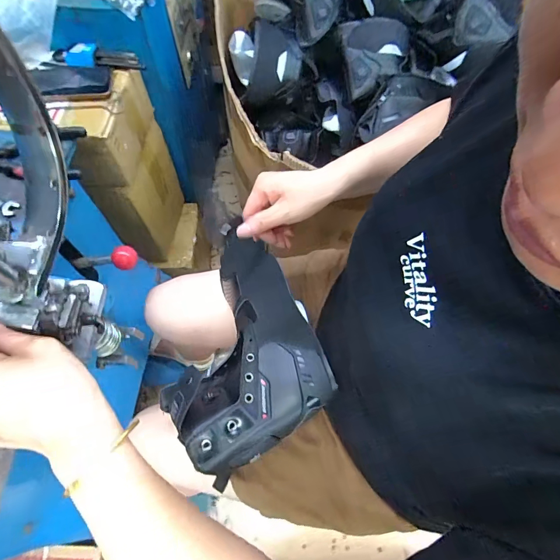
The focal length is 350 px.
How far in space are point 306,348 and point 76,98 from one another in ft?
1.906

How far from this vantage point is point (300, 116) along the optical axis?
2.943 feet

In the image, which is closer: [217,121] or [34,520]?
[34,520]

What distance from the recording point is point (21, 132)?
253 millimetres

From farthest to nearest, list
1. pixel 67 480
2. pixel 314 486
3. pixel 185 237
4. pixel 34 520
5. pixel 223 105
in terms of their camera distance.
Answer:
pixel 223 105 → pixel 185 237 → pixel 34 520 → pixel 314 486 → pixel 67 480

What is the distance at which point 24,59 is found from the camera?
0.654m

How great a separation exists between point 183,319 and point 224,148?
1046 mm

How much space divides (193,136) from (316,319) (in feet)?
3.486

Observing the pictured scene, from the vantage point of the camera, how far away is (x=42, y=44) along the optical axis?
643 mm

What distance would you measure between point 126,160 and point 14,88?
471 millimetres

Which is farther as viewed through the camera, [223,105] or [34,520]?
[223,105]

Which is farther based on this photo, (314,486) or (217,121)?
(217,121)

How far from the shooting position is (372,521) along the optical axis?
1.332 ft

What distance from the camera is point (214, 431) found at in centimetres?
34.8

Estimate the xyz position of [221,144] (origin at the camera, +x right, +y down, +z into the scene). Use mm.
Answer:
(-235, -550, 1424)

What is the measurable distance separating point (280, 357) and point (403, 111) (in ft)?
1.979

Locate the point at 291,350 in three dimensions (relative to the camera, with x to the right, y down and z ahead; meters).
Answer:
(0.013, 0.079, 0.393)

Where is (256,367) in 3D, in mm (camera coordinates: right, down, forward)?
(-26, 97, 390)

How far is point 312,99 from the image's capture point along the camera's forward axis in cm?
87.0

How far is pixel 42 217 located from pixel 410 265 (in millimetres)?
290

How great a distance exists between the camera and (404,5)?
0.790 meters

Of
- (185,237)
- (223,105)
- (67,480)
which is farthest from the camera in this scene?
(223,105)

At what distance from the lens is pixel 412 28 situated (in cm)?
80.7
